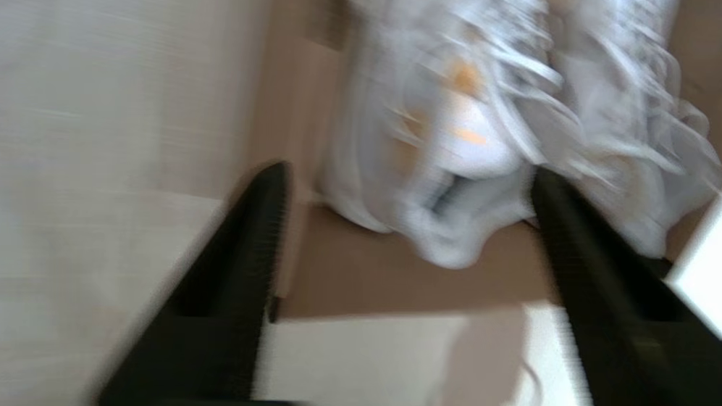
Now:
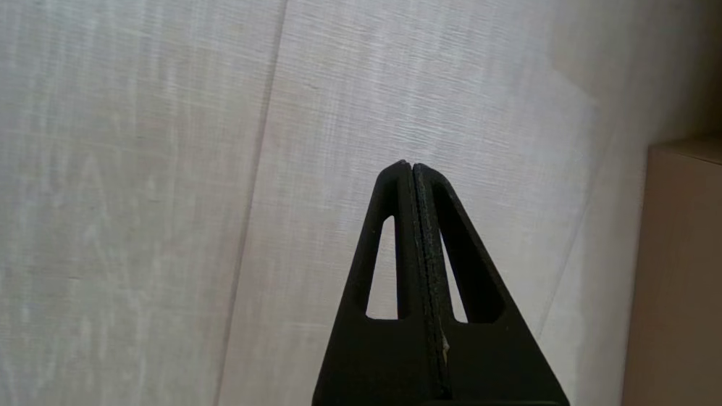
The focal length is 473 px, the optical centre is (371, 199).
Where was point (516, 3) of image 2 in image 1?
out of view
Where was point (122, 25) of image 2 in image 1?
out of view
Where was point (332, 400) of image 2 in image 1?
on the gripper
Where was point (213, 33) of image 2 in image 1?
out of view
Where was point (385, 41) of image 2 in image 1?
out of view
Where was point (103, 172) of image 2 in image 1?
out of view
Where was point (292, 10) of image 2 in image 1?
out of view
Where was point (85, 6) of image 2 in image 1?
out of view
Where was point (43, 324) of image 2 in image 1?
out of view
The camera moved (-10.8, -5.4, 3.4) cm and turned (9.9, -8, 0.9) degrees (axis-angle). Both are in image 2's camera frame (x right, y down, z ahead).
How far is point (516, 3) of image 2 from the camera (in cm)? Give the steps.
Same point in image 1: out of view, so can't triangulate
Depth by eye ≈ 25.1 cm
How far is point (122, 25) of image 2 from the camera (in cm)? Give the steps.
Same point in image 1: out of view, so can't triangulate
Depth by eye ≈ 19.9 cm
